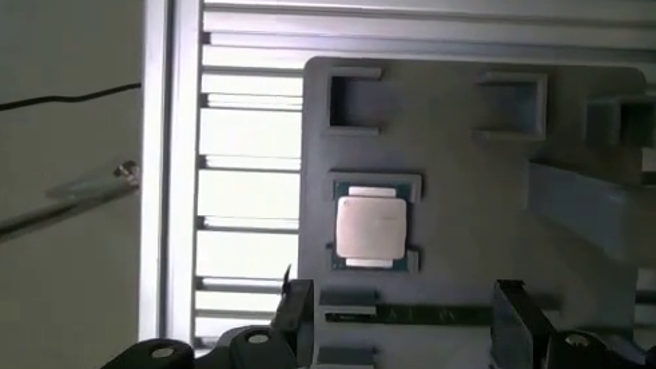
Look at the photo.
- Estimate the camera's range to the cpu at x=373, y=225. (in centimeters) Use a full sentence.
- From the lens, the cpu at x=373, y=225 is about 32.0 cm away.
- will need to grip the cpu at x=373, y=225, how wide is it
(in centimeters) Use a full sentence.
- The cpu at x=373, y=225 measures 4.3 cm across.
